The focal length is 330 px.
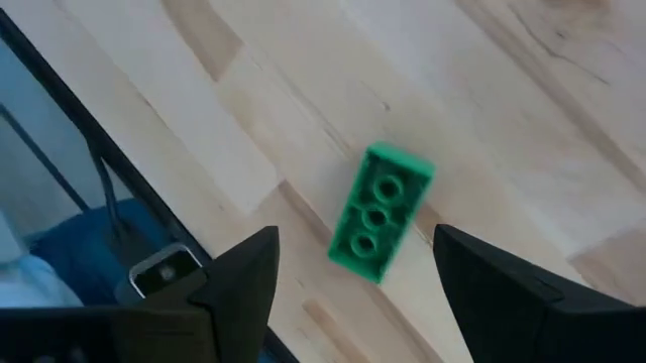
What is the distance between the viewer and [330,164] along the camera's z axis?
0.180 m

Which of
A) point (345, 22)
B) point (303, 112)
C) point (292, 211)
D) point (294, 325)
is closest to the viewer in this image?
point (345, 22)

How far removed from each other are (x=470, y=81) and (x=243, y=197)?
0.475ft

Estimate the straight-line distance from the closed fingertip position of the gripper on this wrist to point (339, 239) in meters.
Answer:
0.056

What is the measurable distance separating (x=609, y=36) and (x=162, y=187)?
0.259 meters

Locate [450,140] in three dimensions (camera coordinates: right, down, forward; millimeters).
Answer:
(56, -20, 153)

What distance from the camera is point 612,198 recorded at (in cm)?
13.6

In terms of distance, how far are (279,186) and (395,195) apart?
7.7 centimetres

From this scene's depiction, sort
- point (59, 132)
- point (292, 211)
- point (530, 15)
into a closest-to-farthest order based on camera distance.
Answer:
1. point (530, 15)
2. point (292, 211)
3. point (59, 132)

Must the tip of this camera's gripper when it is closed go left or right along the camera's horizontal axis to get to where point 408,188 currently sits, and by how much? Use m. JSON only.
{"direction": "right", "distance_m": 0.025}

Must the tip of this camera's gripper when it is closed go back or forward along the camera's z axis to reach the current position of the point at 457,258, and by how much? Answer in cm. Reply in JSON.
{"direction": "back", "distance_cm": 2.1}

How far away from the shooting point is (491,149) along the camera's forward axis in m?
0.147

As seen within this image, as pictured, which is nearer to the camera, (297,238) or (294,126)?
(294,126)

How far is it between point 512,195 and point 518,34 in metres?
0.069

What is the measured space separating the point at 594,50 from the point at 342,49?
102 millimetres

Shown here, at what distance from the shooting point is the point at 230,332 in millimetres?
69

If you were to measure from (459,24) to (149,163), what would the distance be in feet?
0.704

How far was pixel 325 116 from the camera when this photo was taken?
0.173 meters

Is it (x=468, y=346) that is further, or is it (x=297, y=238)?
(x=297, y=238)

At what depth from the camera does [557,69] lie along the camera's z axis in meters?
0.130

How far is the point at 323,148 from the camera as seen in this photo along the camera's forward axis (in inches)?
7.04

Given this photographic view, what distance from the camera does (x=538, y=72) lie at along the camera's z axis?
0.132 m

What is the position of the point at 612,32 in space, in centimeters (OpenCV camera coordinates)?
(10.5, -5.6, 12.1)

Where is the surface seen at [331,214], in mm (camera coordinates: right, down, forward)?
(1, 18, 188)

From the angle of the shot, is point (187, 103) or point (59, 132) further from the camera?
point (59, 132)

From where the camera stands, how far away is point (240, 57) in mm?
182

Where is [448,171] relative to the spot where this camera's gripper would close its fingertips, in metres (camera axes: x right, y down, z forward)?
(0.046, -0.024, 0.048)
